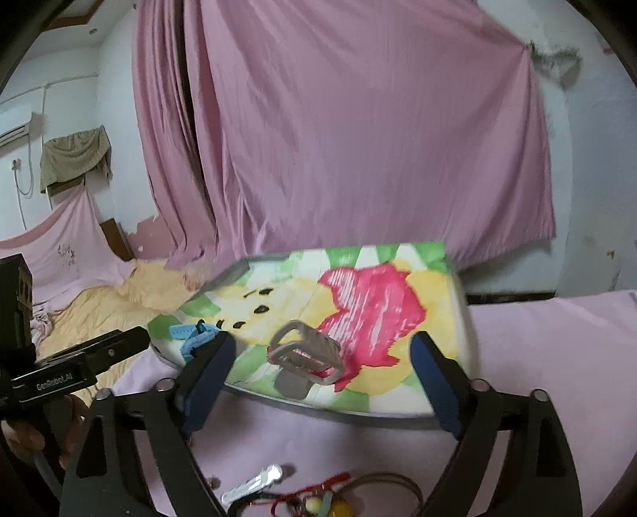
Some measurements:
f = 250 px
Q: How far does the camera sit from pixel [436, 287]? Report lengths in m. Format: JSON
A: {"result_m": 0.282}
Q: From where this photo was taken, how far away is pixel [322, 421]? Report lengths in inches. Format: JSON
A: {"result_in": 6.6}
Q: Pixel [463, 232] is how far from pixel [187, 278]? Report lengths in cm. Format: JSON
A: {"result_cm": 133.3}
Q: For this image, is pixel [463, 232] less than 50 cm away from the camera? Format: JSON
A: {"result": false}
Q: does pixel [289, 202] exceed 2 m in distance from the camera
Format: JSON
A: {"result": false}
